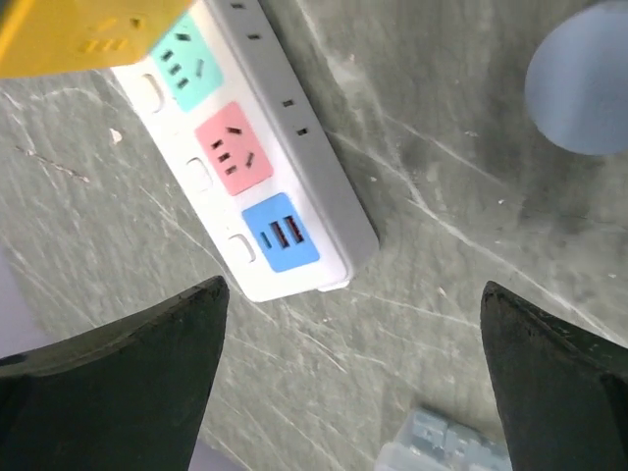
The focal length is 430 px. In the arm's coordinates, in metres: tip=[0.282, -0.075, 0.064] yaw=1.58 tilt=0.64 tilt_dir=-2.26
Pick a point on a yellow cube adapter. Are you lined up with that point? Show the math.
Yellow cube adapter: pixel (56, 36)
Where the gripper would land if lowered straight down: (420, 225)
Error right in the image ≈ -0.096 m
Error up in the image ≈ 0.079 m
Image right, in the arm's axes = (cos(yaw), sin(yaw)) = (cos(1.58), sin(1.58)) = (-0.009, 1.000)
Image up, in the arm's axes = (-sin(yaw), cos(yaw)) = (-1.000, -0.009)
Move = error right * image right + error up * image up = -0.096 * (-0.009, 1.000) + 0.079 * (-1.000, -0.009) = (-0.078, -0.097) m
New position = tip + move = (0.282, -0.075) + (-0.078, -0.097) = (0.204, -0.172) m
Length of the move = sqrt((-0.078)^2 + (-0.097)^2) = 0.124 m
Lined up (within 0.02 m)? 0.124 >= 0.02, so no
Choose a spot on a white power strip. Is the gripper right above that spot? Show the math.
White power strip: pixel (215, 92)
Where the gripper would land if lowered straight down: (420, 225)
Error right in the image ≈ -0.081 m
Error up in the image ≈ 0.056 m
Image right, in the arm's axes = (cos(yaw), sin(yaw)) = (cos(1.58), sin(1.58)) = (-0.009, 1.000)
Image up, in the arm's axes = (-sin(yaw), cos(yaw)) = (-1.000, -0.009)
Move = error right * image right + error up * image up = -0.081 * (-0.009, 1.000) + 0.056 * (-1.000, -0.009) = (-0.055, -0.082) m
New position = tip + move = (0.282, -0.075) + (-0.055, -0.082) = (0.227, -0.157) m
Length of the move = sqrt((-0.055)^2 + (-0.082)^2) = 0.099 m
Lined up (within 0.02 m)? 0.099 >= 0.02, so no
